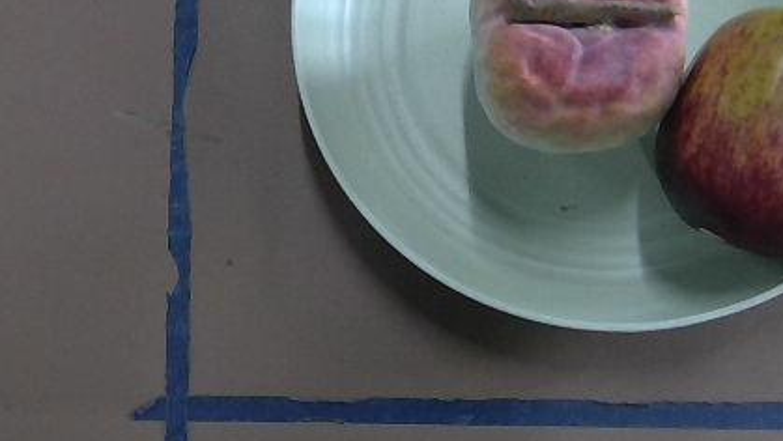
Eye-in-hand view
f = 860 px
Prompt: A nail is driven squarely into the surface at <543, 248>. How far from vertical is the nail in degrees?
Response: 14°

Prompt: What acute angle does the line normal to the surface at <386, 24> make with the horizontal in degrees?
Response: 71°

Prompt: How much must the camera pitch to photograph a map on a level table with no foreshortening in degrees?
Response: 9°

